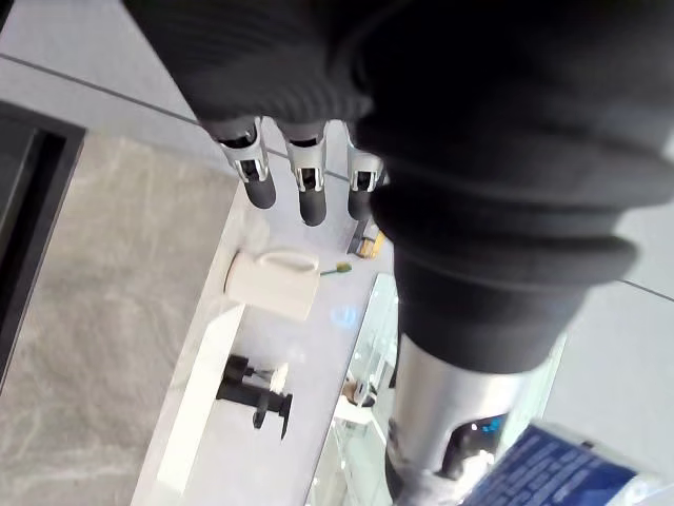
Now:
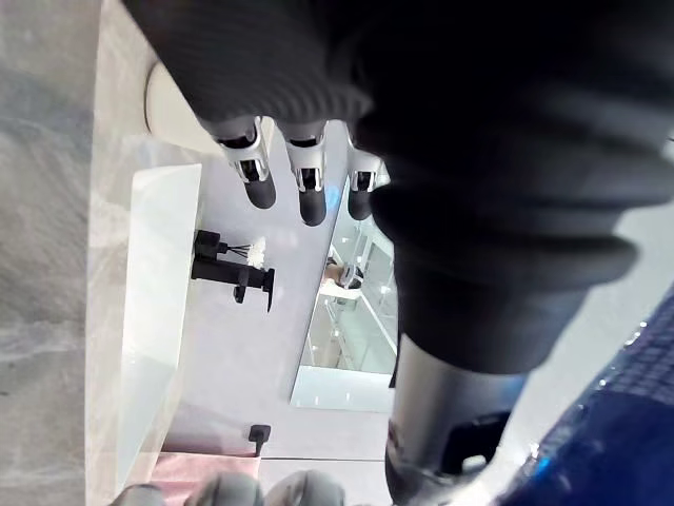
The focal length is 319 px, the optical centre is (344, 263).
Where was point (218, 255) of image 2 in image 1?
[244, 378]
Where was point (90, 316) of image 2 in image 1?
[150, 444]
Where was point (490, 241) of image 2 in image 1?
on the gripper
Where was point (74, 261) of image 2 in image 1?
[154, 397]
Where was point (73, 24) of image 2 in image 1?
[200, 242]
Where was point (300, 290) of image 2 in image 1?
[315, 414]
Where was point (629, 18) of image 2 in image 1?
on the gripper
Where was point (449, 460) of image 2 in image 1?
on the gripper
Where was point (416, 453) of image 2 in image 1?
on the gripper
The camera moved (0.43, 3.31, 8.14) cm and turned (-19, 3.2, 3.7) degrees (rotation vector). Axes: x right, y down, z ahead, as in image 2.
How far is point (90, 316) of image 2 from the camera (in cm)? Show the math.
Same point in image 1: (150, 444)
Lens distortion: small
Without the rotation = (150, 444) rotated by (19, -3.2, -3.7) degrees = (159, 337)
Parallax in x = 159 - 90 = 69 px
Pixels from centre = 159 - 344 = -185 px
Depth = (focal length × move right - pixels from centre × move ahead) / parallax = (319 × 0.43 - (-185) × 8.14) / 69 = (137.17 - (-1505.9)) / 69 = 1643.07 / 69 = 23.8 cm
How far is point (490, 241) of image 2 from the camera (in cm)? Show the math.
Same point in image 1: it moves with the camera, so can't triangulate
Depth by eye ≈ 5.4 cm
